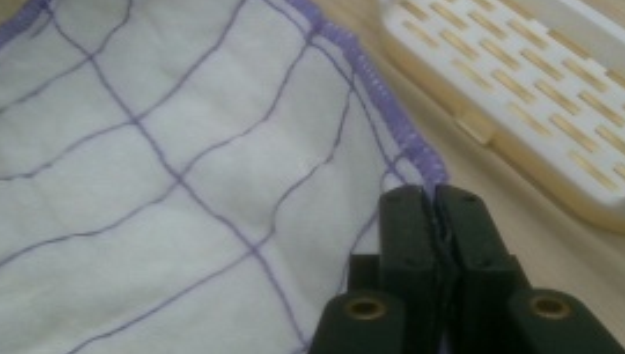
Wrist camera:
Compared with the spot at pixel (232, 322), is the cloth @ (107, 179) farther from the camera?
yes
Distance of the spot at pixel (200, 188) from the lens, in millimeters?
~209 millimeters
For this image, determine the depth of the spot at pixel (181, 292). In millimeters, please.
~189 millimeters
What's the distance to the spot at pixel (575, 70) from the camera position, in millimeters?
~200 millimeters
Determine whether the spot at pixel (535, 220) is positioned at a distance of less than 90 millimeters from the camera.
no
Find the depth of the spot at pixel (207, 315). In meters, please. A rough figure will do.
~0.18 meters
